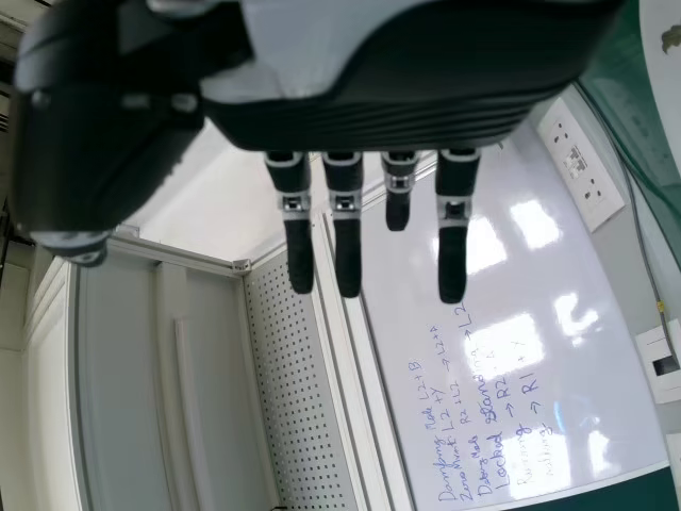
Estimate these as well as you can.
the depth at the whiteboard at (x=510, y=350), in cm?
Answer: 47.8cm
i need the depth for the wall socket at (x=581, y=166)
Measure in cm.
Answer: 44.1cm
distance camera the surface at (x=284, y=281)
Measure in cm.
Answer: 67.3cm
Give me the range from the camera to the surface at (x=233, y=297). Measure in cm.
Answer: 70.0cm
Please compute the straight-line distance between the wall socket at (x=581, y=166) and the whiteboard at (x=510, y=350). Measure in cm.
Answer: 24.6cm
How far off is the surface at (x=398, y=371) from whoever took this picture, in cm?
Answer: 55.4cm
